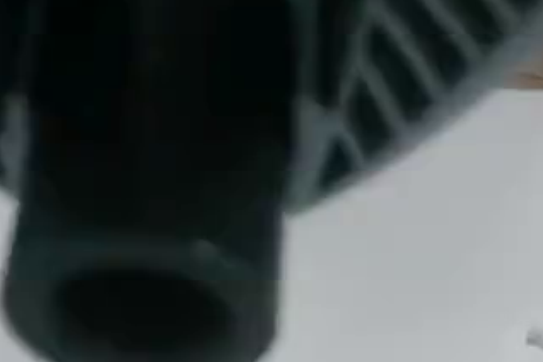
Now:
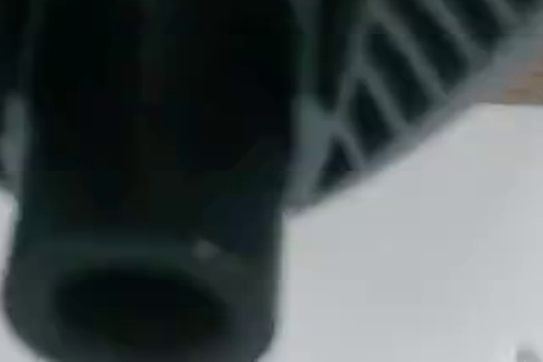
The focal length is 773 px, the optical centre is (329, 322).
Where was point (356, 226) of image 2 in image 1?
[366, 211]
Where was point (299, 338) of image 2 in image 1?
[310, 324]
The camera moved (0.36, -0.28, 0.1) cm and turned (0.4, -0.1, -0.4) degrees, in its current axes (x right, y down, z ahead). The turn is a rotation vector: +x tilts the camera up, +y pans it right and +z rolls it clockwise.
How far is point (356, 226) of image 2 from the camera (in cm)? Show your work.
In image 1: (366, 211)
Lens distortion: small
Without the rotation = (366, 211) rotated by (-0.4, 0.1, 0.4) degrees = (368, 217)
Shift in x = 368 − 356 = 12 px
Pixels from centre = 368 − 329 = 39 px
Depth = (focal length × move right − pixels from centre × move ahead) ÷ shift = (773 × 0.36 − 39 × 0.1) ÷ 12 = (278.28 − 3.9) ÷ 12 = 274.38 ÷ 12 = 22.9 cm
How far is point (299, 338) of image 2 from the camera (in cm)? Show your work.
In image 1: (310, 324)
Lens distortion: small
Without the rotation = (310, 324) rotated by (-0.4, 0.1, 0.4) degrees = (311, 329)
Shift in x = 311 − 299 = 12 px
Pixels from centre = 311 − 329 = -18 px
Depth = (focal length × move right − pixels from centre × move ahead) ÷ shift = (773 × 0.36 − (-18) × 0.1) ÷ 12 = (278.28 − (-1.8)) ÷ 12 = 280.08 ÷ 12 = 23.3 cm
